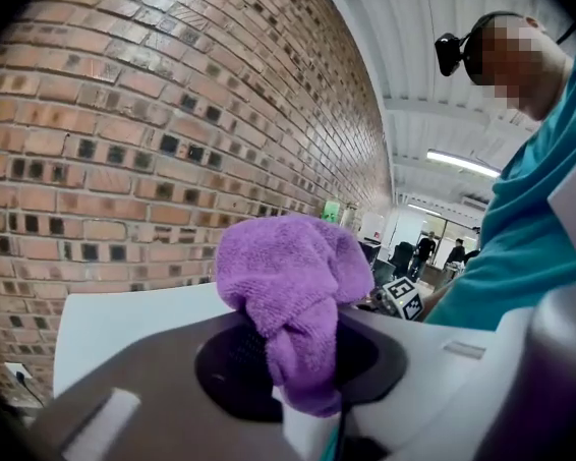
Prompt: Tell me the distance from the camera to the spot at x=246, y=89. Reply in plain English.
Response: It's about 37.9 cm away.

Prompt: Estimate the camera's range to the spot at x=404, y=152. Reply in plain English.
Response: It's roughly 246.6 cm from the lens.

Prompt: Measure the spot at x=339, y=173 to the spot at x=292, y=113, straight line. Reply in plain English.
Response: 59.1 cm

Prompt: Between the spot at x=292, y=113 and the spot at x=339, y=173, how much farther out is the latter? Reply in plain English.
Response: That's about 47.3 cm.

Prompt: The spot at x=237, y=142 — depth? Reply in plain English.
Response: It's roughly 44.2 cm from the lens.

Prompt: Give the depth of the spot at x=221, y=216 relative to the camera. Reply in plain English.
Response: I'd say 49.3 cm.

